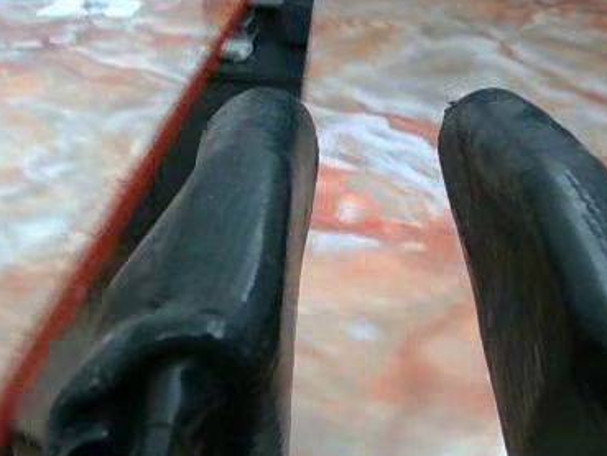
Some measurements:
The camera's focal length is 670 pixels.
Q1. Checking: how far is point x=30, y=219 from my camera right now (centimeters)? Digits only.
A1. 36.0

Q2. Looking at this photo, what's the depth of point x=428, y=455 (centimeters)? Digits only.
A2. 21.7

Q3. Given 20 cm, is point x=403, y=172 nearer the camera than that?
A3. nope

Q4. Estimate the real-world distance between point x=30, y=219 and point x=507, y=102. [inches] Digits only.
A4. 12.6

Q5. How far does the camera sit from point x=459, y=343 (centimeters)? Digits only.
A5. 26.3

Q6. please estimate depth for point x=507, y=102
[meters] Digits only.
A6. 0.088

